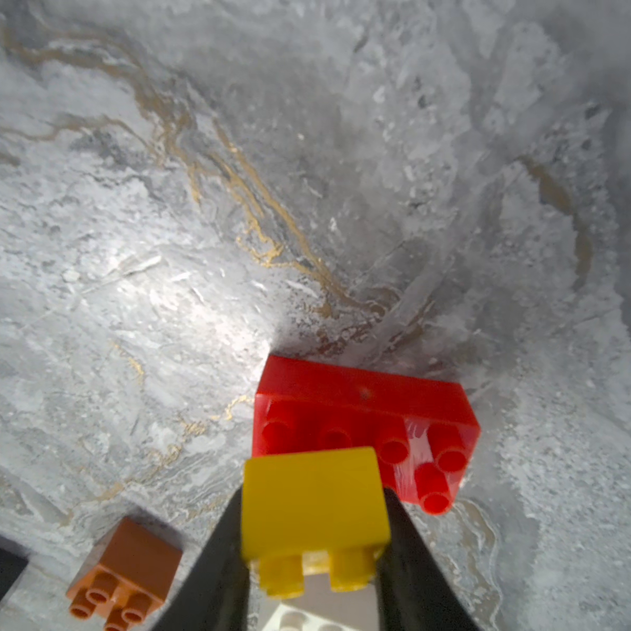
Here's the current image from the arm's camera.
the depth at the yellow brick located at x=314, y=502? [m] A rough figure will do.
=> 0.07 m
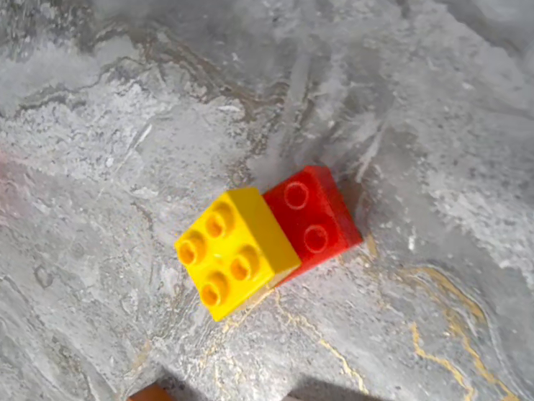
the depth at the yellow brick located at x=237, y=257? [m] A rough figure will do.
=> 0.16 m
